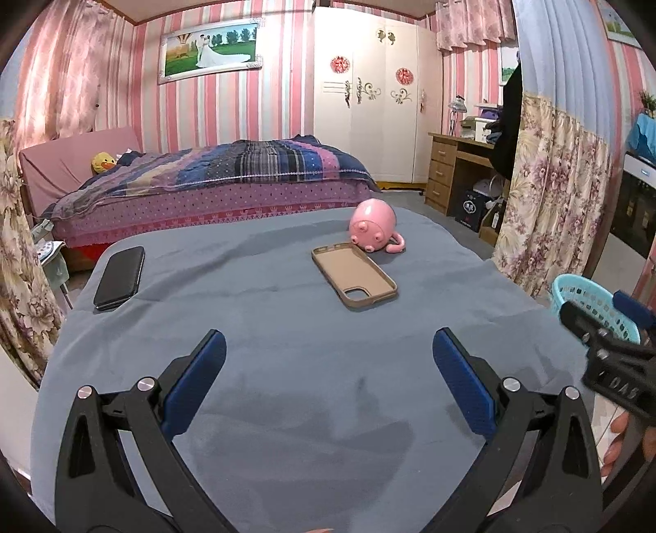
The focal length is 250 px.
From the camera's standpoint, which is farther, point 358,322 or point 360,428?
point 358,322

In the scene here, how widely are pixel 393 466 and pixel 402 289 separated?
0.23 m

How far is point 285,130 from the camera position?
108.97 inches

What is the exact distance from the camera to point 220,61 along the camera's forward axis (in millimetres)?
2081

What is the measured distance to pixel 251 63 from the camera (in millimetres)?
2200

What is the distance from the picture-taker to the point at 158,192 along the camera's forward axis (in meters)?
1.03

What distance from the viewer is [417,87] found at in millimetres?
2254

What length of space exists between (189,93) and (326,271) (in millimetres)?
3194

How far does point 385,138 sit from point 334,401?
280.4 cm

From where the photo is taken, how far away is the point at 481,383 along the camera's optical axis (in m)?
0.07

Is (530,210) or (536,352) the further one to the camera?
(530,210)

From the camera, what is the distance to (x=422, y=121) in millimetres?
2466

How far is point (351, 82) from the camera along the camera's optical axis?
2.12 meters

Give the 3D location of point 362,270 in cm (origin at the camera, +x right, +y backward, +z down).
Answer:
(5.0, -36.1, 1.4)

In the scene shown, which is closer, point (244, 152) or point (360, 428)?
point (360, 428)

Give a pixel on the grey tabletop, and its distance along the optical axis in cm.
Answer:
[287, 361], 22.5 cm

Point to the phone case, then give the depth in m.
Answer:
(354, 279), 0.343 m

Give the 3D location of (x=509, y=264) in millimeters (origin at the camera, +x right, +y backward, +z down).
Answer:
(737, -837, 13)

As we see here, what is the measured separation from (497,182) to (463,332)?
195.0 cm
